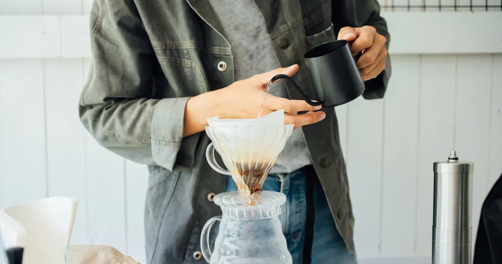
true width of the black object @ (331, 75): 4 inches
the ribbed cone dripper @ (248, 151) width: 4 inches
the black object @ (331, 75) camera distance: 40 inches
